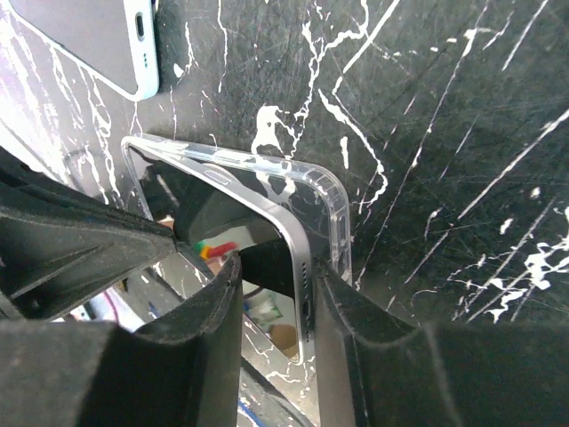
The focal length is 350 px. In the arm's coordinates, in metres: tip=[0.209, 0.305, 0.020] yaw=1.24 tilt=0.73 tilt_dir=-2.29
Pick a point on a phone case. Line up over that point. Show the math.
Phone case: at (303, 187)
Going straight down, the gripper lands at: (281, 263)
Offset right in the picture ≈ 0.002 m
Offset up in the picture ≈ 0.032 m
Picture right, in the arm's axes = (cos(yaw), sin(yaw)) = (cos(1.24), sin(1.24)) = (0.325, 0.946)
Picture up, in the arm's axes = (-sin(yaw), cos(yaw)) = (-0.946, 0.325)
Move = offset right · picture right + offset up · picture up = 0.002 · (0.325, 0.946) + 0.032 · (-0.946, 0.325) = (-0.030, 0.012) m
Goal = tip + move = (0.209, 0.305) + (-0.030, 0.012) = (0.179, 0.317) m
Distance to move = √((-0.030)² + 0.012²) = 0.032 m
Lined up already (within 0.02 m)? 0.032 ≥ 0.02, so no
